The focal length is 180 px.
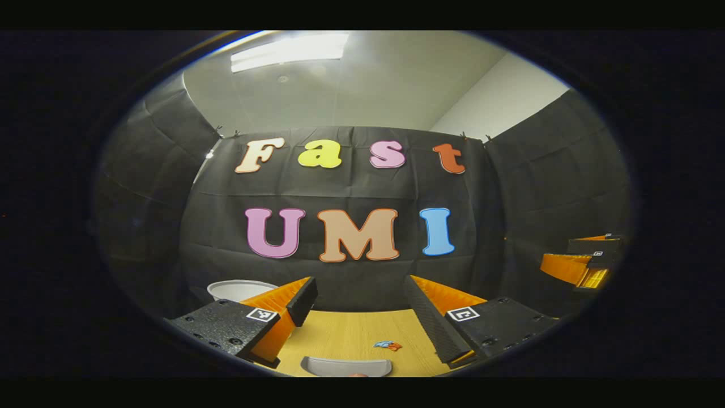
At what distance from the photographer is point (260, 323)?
0.175 ft

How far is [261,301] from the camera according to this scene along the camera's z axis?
78 millimetres

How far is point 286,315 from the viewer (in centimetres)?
7.8

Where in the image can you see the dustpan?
(346, 367)

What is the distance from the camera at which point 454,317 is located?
2.36 inches

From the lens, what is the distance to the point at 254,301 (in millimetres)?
76

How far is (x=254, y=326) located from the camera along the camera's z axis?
5.0 cm
